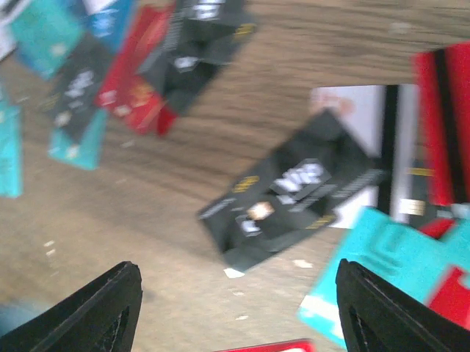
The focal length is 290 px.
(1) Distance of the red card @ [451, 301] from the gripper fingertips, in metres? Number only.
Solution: 0.139
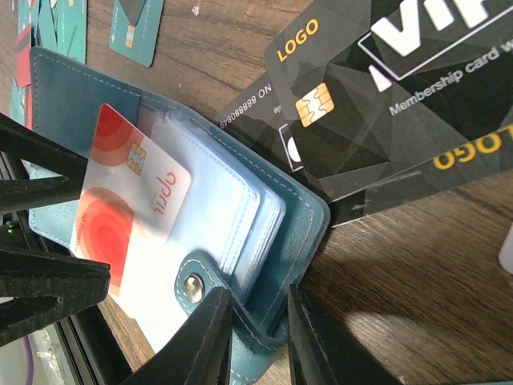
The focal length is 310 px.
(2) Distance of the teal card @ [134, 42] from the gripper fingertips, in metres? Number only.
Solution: 0.146
